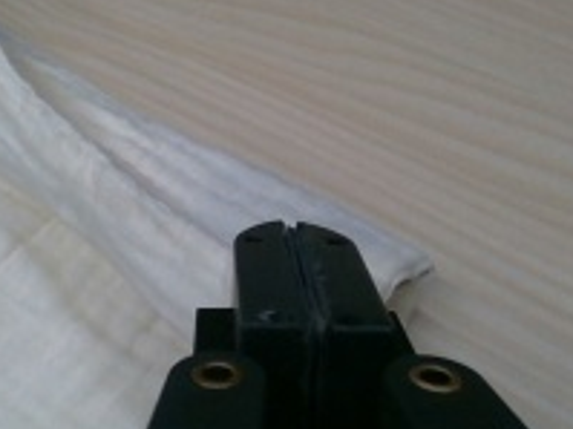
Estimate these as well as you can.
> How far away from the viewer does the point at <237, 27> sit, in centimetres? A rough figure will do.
25 cm.
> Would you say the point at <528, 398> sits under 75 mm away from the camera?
No.
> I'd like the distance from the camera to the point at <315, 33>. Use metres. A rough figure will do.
0.25 m.
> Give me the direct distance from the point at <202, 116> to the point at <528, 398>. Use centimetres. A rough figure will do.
14 cm.
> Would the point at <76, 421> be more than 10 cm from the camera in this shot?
Yes.
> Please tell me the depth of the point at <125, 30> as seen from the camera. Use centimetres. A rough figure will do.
25 cm.
